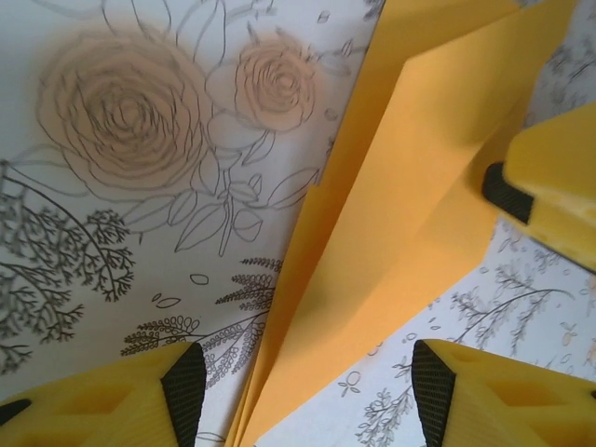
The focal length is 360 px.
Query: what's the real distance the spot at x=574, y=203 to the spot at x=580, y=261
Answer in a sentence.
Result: They're about 6.7 cm apart.
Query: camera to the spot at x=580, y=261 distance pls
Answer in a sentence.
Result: I'd estimate 14.4 cm.
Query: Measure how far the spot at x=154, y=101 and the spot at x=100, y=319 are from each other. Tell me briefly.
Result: Just about 5.7 cm.
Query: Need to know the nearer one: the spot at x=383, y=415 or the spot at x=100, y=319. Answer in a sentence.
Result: The closer one is the spot at x=100, y=319.
